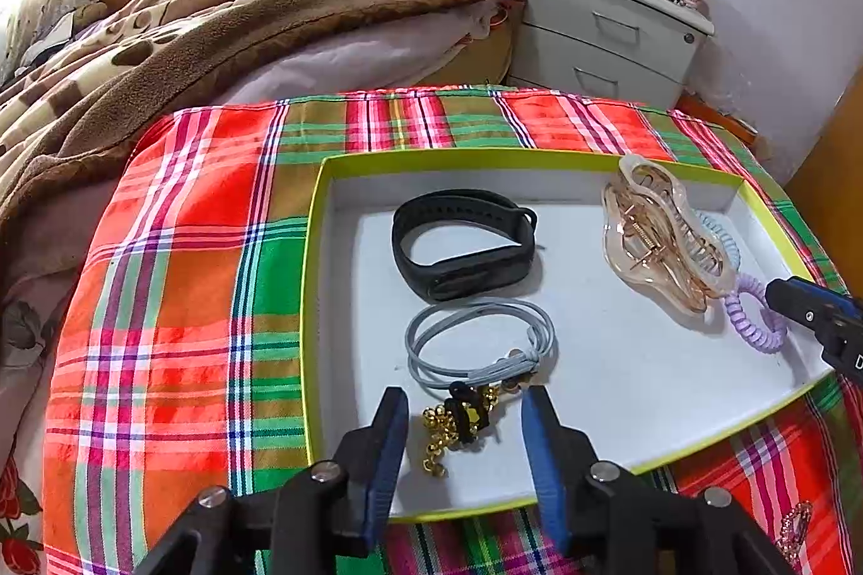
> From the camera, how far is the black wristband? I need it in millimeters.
155 millimetres
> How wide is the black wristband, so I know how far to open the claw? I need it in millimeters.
65 millimetres
